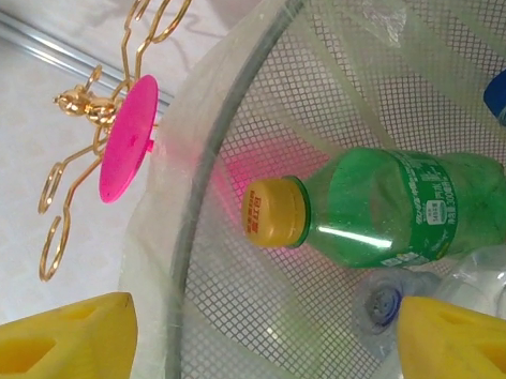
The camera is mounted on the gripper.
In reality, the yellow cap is 2.8 centimeters wide.
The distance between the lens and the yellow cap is 17.4 centimeters.
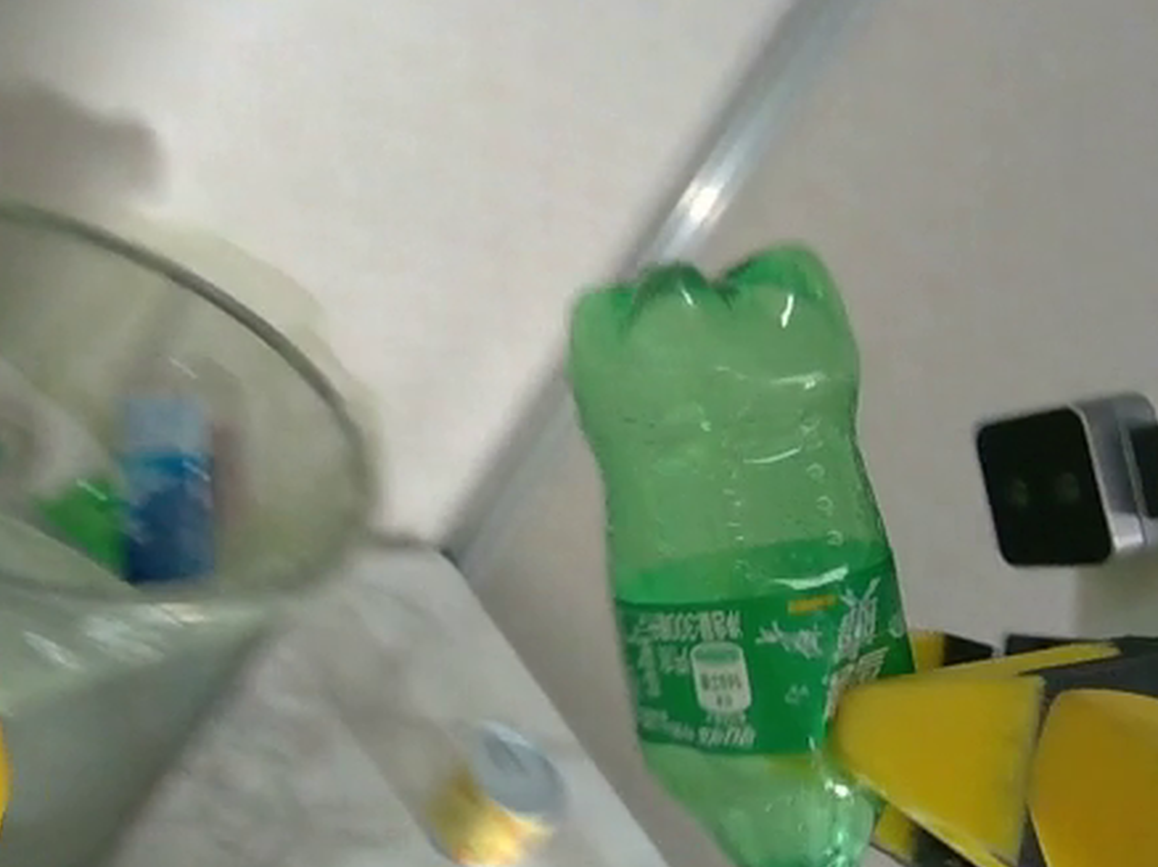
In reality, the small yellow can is 7.2 centimeters wide.
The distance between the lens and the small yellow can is 66.1 centimeters.
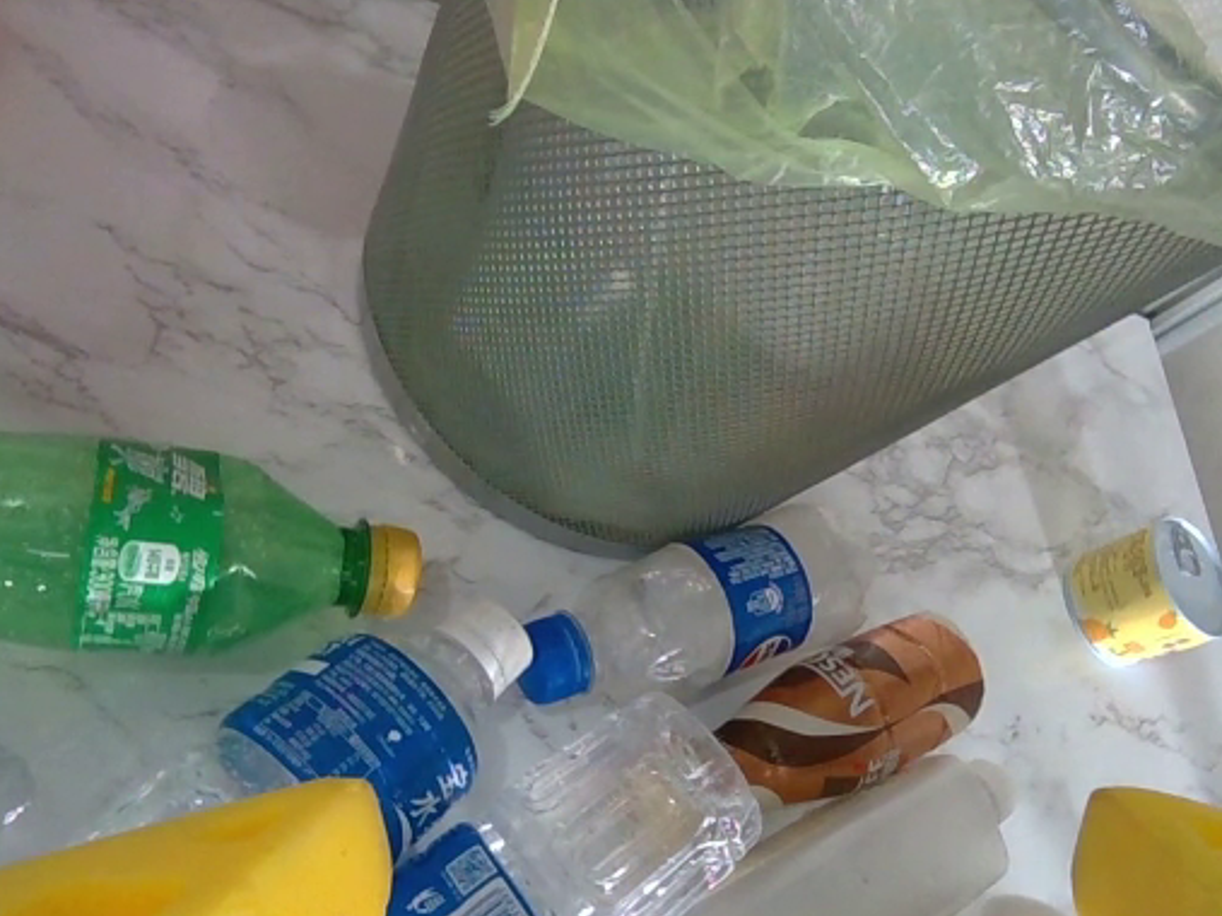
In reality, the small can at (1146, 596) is 9.5 centimeters wide.
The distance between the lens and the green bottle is 24.3 centimeters.
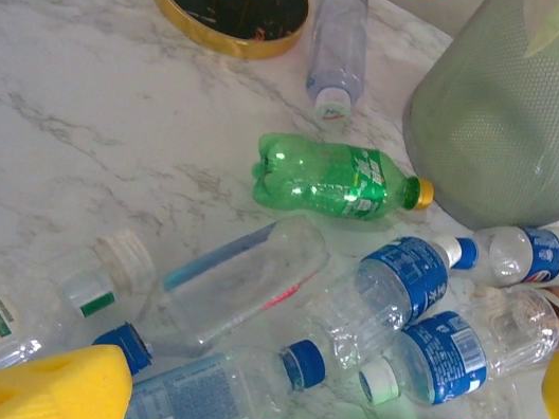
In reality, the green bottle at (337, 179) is 5.8 centimeters wide.
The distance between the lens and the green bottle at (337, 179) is 32.5 centimeters.
